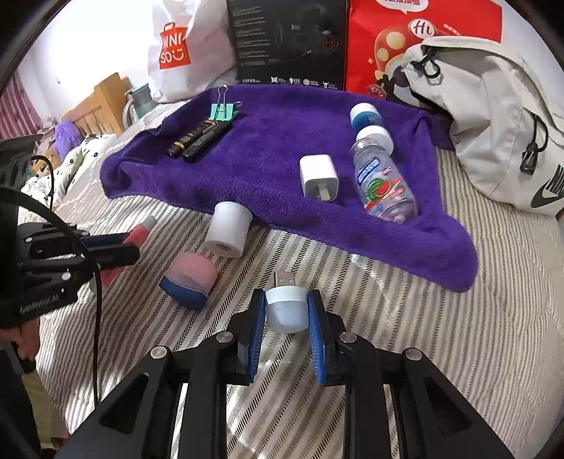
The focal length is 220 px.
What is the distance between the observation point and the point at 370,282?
0.14 meters

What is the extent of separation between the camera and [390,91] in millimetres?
237

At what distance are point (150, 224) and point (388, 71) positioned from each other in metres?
0.35

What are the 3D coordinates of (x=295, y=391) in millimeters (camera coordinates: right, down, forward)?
(5, 89, 105)

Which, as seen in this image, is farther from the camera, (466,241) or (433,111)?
(433,111)

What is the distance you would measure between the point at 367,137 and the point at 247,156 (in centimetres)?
12.2

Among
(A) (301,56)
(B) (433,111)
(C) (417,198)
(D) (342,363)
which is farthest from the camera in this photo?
(A) (301,56)

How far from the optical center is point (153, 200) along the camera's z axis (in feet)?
0.66

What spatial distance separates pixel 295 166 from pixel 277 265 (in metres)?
0.10

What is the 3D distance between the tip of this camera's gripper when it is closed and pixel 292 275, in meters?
0.01

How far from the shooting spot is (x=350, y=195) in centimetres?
17.4

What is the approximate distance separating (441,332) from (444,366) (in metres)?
0.03

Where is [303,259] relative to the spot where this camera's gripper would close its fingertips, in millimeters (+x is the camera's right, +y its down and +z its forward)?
(11, -23, 22)

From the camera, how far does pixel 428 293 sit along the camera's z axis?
0.13 meters

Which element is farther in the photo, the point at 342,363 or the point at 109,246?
the point at 109,246

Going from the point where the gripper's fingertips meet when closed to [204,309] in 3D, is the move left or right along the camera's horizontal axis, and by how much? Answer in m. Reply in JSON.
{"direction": "left", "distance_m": 0.057}

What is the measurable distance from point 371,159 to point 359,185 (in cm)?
2.4

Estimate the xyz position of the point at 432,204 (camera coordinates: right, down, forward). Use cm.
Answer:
(10.3, -2.5, 12.7)

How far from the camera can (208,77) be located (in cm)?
31.8

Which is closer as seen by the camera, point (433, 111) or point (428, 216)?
point (428, 216)

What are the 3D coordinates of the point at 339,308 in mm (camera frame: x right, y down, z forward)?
(34, 44, 131)

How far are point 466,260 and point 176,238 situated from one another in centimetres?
22.8

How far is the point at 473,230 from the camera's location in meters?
0.15

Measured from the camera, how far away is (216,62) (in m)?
0.29

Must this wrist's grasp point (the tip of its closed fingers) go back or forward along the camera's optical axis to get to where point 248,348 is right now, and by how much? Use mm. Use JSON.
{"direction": "back", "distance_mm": 57}

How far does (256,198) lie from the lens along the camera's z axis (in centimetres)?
14.1

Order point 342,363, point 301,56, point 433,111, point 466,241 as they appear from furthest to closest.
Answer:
point 301,56
point 433,111
point 466,241
point 342,363
